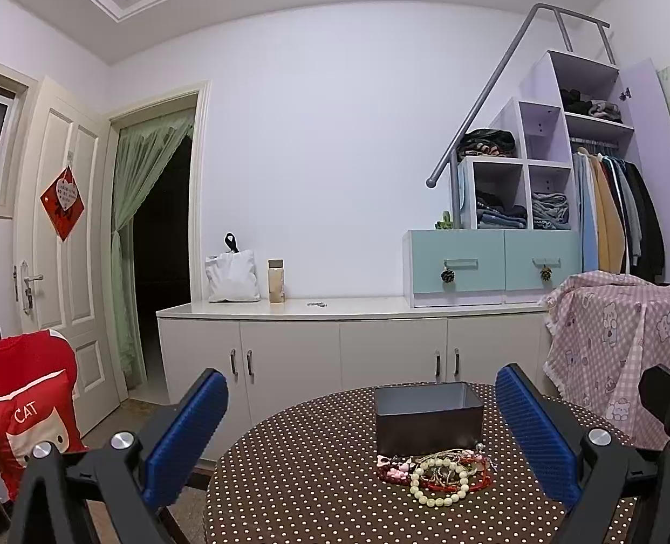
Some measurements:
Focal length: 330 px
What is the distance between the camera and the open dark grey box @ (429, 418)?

1.2 ft

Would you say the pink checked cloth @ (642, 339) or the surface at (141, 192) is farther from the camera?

the surface at (141, 192)

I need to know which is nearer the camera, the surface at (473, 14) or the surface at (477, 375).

the surface at (477, 375)

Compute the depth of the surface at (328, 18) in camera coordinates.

5.2 ft

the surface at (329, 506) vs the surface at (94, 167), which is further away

the surface at (94, 167)

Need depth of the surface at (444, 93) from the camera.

5.0 ft

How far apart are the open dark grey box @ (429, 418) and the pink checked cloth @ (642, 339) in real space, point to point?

2.3 ft

